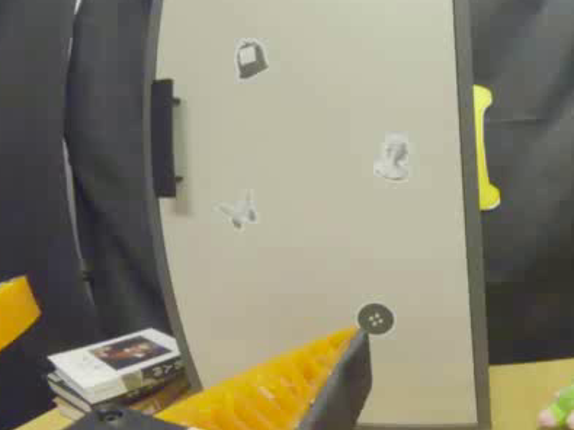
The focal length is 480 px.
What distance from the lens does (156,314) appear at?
4.289ft

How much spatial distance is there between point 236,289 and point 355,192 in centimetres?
20.5

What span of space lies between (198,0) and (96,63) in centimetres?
89.7

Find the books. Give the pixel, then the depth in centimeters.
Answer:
(114, 366), 78.8 centimeters

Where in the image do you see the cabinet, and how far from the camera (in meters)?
(320,130), 0.496 meters

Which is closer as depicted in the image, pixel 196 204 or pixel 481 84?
pixel 196 204

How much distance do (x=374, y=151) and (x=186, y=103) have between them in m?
0.244

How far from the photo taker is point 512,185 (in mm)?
943

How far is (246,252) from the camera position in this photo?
0.554m

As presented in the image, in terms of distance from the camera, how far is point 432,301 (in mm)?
486

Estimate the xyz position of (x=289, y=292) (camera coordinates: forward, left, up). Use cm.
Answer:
(54.5, 0.1, -10.2)

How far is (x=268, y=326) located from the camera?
1.848 feet

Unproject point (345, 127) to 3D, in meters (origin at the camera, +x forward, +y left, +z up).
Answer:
(0.484, -0.060, 0.105)

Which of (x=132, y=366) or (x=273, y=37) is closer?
(x=273, y=37)

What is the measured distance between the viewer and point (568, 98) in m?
0.855

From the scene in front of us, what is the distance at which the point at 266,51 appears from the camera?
507mm

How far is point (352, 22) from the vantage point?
1.524ft

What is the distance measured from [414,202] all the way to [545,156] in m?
0.623
